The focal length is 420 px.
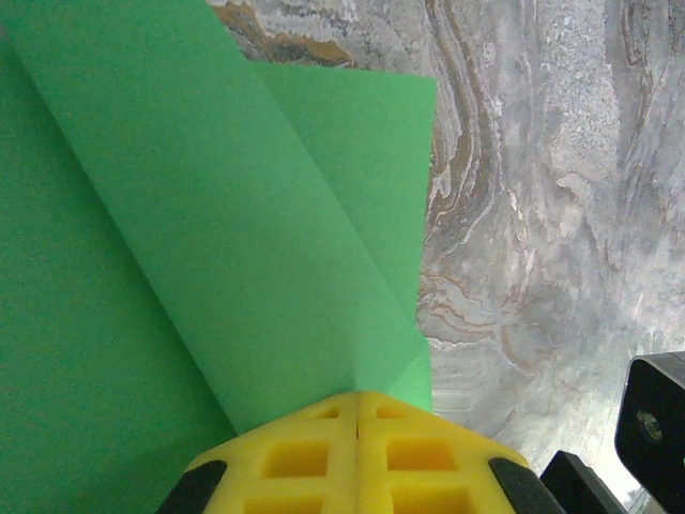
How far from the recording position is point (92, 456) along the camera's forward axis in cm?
6.3

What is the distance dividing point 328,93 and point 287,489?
65 millimetres

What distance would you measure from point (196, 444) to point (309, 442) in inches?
0.79

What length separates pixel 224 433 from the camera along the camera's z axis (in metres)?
0.076

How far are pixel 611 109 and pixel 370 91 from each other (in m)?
0.155

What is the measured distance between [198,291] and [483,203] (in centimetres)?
9.4

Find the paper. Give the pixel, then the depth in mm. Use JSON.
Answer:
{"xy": [214, 236], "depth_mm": 64}

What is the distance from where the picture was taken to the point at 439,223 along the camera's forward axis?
0.116 metres

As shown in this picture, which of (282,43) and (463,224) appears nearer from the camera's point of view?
(282,43)

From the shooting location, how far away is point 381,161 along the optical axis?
0.284 feet

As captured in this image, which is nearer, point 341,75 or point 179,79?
point 179,79

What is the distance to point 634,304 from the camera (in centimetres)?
29.1

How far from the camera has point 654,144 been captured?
0.788 feet

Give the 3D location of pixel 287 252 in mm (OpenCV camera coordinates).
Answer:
(-10, -1, 72)

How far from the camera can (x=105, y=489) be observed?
0.065 meters

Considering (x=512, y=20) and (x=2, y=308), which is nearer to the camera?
(x=2, y=308)

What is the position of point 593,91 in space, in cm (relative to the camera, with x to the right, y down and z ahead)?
(9.9, -6.7, 16.7)

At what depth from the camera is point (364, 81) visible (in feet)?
0.267
